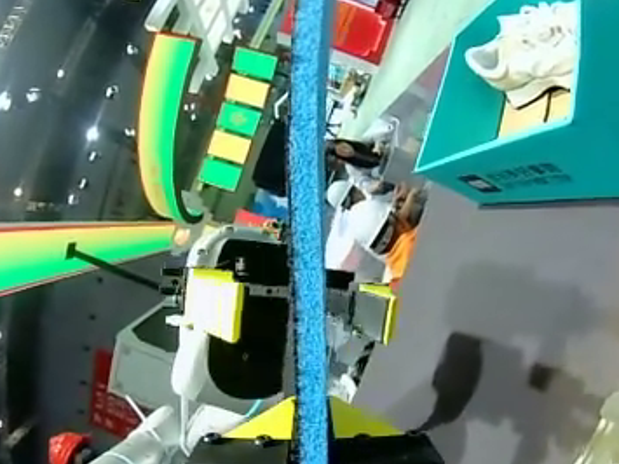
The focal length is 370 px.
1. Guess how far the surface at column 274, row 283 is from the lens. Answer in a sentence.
I'd say 23.2cm.
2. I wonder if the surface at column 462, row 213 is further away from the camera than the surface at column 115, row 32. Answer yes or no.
No
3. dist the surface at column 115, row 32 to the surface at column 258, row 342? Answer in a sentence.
That's roughly 768.6cm.
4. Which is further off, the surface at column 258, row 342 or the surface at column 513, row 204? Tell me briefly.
The surface at column 513, row 204, I'd say.
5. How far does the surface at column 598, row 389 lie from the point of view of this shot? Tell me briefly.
Approximately 24.1cm.
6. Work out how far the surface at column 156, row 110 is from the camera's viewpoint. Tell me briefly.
Approximately 699.3cm.
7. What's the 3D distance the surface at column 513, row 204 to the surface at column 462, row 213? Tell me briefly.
Roughly 16.5cm in a straight line.
